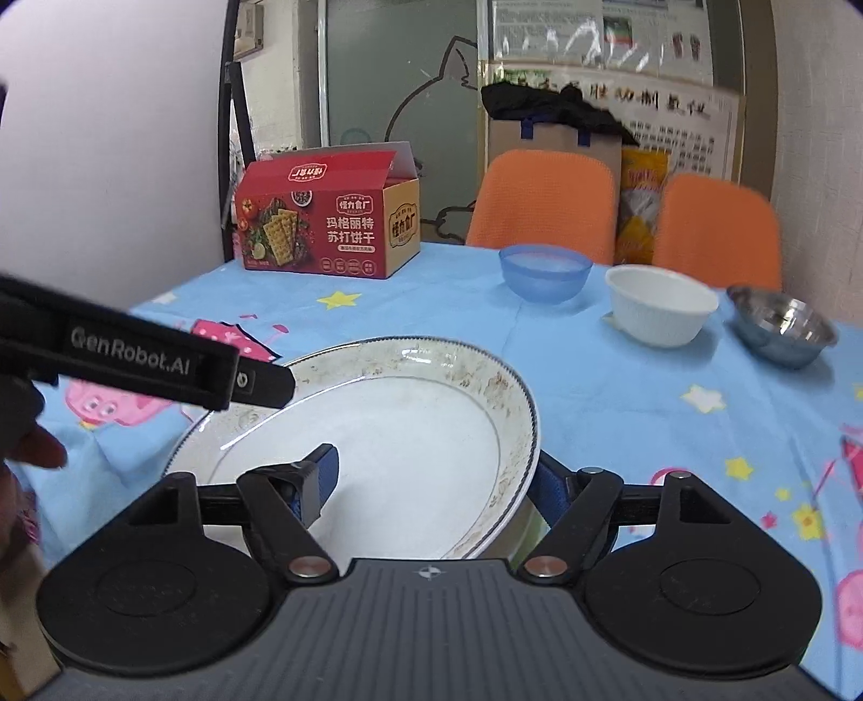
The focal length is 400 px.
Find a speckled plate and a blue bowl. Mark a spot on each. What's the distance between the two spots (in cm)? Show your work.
Speckled plate: at (432, 427), depth ≈ 16.9 cm
Blue bowl: at (540, 273), depth ≈ 37.0 cm
Difference across the image ≈ 14.8 cm
Depth difference = 37.0 - 16.9 = 20.1 cm
Straight-line distance = √(difference across the image² + depth difference²) = √(14.8² + 20.1²) = 25.0 cm
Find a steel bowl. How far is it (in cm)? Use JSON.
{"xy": [777, 337], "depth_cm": 26.9}
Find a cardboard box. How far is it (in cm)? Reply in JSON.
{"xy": [340, 210], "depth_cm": 44.5}
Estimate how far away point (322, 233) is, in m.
0.467
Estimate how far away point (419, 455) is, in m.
0.158
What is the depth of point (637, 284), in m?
0.375
